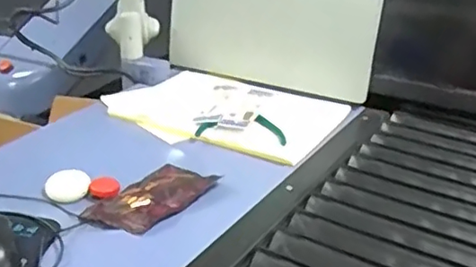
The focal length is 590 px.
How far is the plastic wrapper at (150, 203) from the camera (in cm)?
70.4
